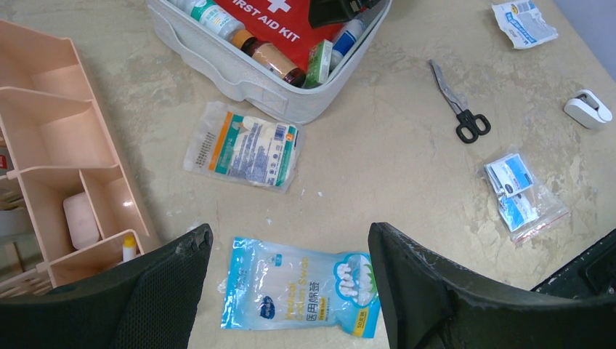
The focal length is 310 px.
How much farther forward along the gripper's pointing direction is the gauze packet seen at (243, 145) than the fingertips, in cm? A rough figure will do.
Answer: 20
How far should you strafe to line up with the gauze packet seen at (243, 145), in cm? A rough figure will do. Use signs: + is right.
Answer: -8
Looking down the gripper's axis, how far ahead of the tips is the blue cotton swab packet seen at (301, 291), in cm? A rough figure will do.
Answer: 5
